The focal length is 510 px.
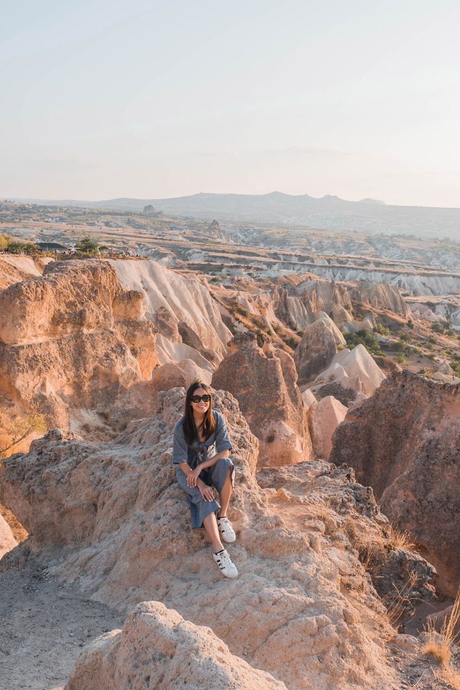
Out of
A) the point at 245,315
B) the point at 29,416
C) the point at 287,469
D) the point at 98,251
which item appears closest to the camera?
the point at 287,469

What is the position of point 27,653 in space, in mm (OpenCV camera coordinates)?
(-1415, 2162, 3605)

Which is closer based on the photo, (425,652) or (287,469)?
(425,652)

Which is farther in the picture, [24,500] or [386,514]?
[386,514]

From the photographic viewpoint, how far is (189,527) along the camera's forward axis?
174 inches

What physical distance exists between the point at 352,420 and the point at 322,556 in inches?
240

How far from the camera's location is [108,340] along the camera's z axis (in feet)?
43.3

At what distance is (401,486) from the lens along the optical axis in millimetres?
7887

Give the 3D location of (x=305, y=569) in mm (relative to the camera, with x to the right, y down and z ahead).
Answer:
(586, 1753, 4017)

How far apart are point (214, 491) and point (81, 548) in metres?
1.69

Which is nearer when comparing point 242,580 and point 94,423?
point 242,580

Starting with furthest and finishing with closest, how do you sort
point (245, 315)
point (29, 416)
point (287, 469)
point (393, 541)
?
1. point (245, 315)
2. point (29, 416)
3. point (287, 469)
4. point (393, 541)

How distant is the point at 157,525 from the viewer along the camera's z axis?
4451mm

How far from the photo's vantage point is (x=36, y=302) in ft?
37.0

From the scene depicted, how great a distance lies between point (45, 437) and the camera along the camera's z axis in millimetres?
6268

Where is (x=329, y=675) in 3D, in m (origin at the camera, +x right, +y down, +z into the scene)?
(0.63, 2.11, 3.28)

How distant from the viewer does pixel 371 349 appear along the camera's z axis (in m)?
41.2

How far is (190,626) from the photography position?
115 inches

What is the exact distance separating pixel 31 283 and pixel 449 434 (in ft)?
29.2

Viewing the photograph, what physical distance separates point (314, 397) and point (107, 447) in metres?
11.9

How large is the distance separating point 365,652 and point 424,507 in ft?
15.1

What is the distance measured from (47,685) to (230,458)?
2.48 m

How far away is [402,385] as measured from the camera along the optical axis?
963cm
